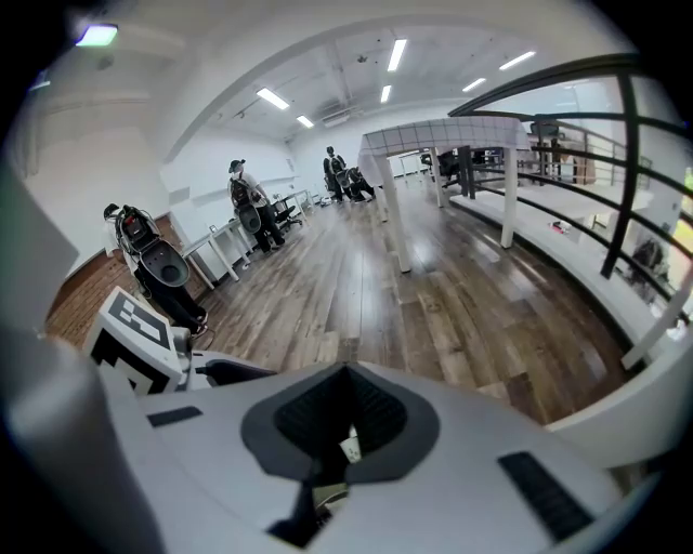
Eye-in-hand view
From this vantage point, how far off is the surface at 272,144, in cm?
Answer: 405.1 cm
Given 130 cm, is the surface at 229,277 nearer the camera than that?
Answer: no
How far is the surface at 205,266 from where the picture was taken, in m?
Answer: 2.108 m
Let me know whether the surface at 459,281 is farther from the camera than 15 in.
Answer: yes
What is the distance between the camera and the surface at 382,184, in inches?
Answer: 26.1 in
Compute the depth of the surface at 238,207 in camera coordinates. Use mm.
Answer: 2126 mm
